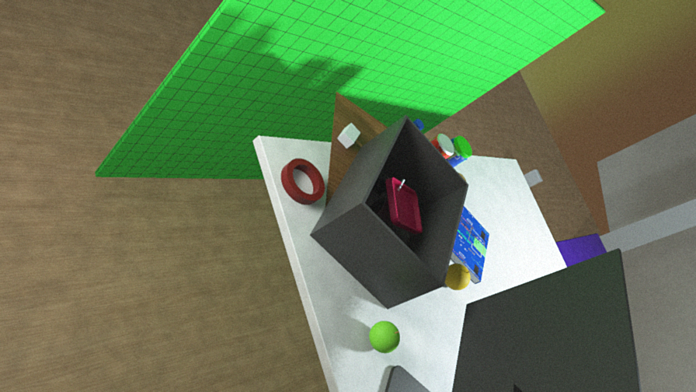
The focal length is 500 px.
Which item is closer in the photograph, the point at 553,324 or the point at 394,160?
the point at 553,324

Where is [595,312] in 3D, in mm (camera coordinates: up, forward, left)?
(-210, 908, -448)

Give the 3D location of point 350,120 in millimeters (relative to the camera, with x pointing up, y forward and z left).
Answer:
(214, 1414, -8)

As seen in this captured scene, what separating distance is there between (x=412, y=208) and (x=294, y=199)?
13.17 inches

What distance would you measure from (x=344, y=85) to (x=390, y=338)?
3.229 ft

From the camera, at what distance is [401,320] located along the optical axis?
1.194m

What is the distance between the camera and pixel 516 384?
3.027 ft

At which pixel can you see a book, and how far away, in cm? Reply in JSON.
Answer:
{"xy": [471, 246], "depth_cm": 151.5}

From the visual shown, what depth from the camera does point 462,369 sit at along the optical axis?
41.55 inches

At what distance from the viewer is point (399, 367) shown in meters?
1.106

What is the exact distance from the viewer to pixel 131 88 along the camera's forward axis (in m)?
2.039

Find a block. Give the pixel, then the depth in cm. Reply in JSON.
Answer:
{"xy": [349, 135], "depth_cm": 132.3}

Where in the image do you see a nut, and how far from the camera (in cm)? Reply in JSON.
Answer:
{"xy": [380, 186], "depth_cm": 132.9}

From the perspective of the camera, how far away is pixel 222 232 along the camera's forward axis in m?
2.030

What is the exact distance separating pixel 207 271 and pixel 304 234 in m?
0.938

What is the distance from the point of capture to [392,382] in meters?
1.072

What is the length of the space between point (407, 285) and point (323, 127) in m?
1.045

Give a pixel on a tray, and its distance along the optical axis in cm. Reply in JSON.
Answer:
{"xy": [403, 206], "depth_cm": 124.3}

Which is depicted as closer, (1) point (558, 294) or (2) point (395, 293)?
(1) point (558, 294)

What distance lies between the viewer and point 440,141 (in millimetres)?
1489
